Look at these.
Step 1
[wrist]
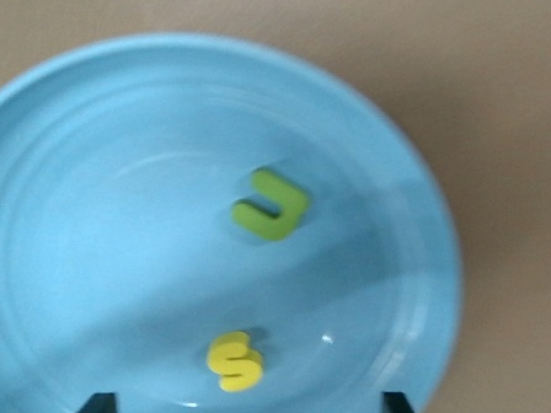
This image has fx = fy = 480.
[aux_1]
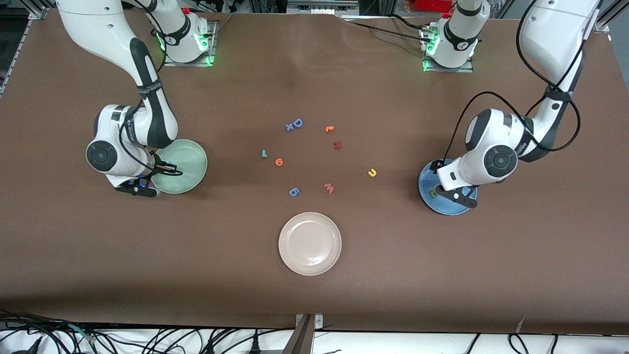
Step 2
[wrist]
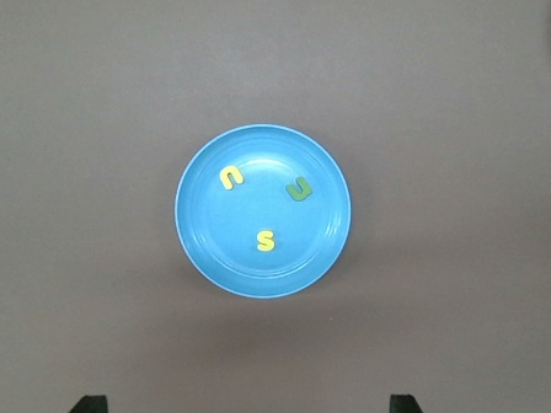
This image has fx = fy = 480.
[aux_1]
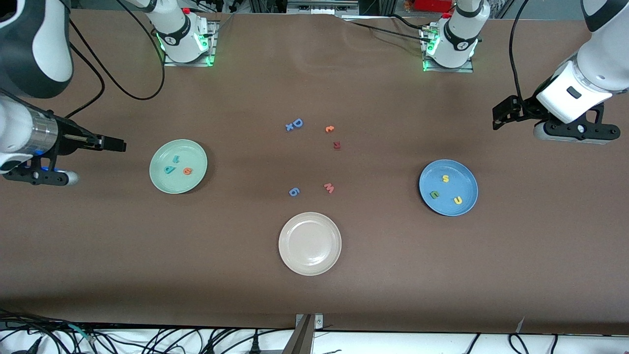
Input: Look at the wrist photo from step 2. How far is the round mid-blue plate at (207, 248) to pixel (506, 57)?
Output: The distance is about 405 mm.
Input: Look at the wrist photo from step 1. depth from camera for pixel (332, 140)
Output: Depth: 167 mm.
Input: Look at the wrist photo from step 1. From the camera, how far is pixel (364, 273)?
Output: About 188 mm.
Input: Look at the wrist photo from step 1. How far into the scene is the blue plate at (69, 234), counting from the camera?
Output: Somewhere near 185 mm.
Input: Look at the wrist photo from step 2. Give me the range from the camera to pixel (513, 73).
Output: Approximately 545 mm.
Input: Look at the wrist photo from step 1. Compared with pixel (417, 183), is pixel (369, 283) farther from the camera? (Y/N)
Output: Y
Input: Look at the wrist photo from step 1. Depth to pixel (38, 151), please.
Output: Looks like 171 mm.
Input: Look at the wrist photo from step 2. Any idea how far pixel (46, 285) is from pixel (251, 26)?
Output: roughly 386 mm
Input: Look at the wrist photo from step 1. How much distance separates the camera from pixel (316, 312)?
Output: Estimated at 196 mm.
